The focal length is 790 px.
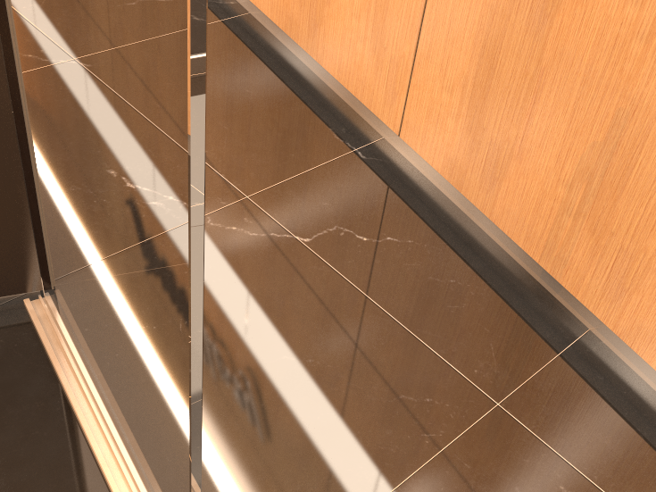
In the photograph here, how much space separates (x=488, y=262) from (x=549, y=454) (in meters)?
0.67

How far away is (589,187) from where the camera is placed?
197cm

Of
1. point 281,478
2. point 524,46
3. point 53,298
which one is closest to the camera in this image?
point 281,478

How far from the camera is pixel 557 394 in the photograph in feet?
6.53

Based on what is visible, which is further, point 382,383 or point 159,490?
point 382,383

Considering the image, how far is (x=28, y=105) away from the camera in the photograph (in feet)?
4.87

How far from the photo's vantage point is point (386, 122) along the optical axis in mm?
2652

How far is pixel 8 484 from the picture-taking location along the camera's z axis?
1649 millimetres

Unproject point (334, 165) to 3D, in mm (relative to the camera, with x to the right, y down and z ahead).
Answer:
(21, -267, 2629)

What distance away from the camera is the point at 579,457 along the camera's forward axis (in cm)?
185

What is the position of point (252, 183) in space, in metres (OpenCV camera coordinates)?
(-0.24, -0.20, 2.51)

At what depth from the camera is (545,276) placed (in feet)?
7.45

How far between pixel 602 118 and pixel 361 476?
39.7 inches

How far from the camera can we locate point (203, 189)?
87 cm

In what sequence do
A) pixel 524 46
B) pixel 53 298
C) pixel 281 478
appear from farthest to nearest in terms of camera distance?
pixel 524 46 → pixel 53 298 → pixel 281 478

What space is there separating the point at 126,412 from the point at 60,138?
0.53 metres

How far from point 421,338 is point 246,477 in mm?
613

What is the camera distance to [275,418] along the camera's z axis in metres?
1.84

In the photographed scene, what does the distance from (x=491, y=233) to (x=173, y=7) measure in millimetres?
1811

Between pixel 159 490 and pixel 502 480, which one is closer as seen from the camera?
pixel 159 490

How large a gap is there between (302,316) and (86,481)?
2.24ft

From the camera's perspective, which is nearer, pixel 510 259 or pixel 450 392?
pixel 450 392

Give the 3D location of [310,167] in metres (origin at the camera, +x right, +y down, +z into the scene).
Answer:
(-0.06, -0.26, 2.61)
